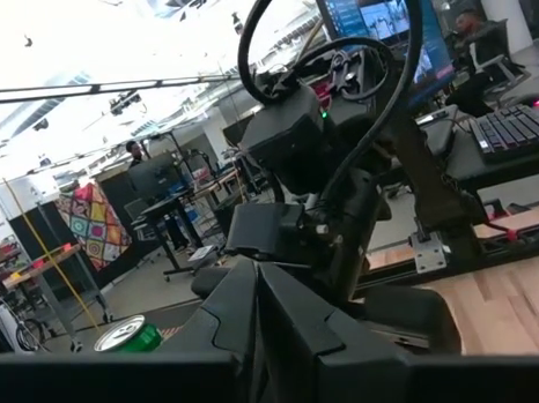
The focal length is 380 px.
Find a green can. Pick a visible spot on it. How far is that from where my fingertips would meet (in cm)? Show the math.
Where the fingertips would meet: at (256, 276), depth ≈ 11.0 cm
Green can: at (132, 336), depth ≈ 34.8 cm
Ahead = object depth - fingertip depth = 34.8 - 11.0 = 23.8 cm
Right of the fingertips ≈ -9.3 cm
Down from the fingertips ≈ 9.8 cm
Total distance = √(ahead² + right² + down²) = √(23.8² + (-9.3)² + 9.8²) = 27.4 cm
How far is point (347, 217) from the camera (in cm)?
27.3
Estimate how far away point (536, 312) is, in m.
0.498
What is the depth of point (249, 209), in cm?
24.1
